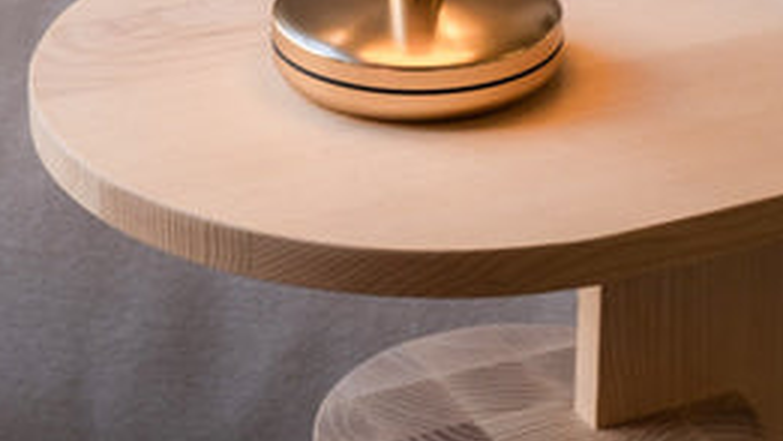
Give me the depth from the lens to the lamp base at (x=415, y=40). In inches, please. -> about 46.3 inches
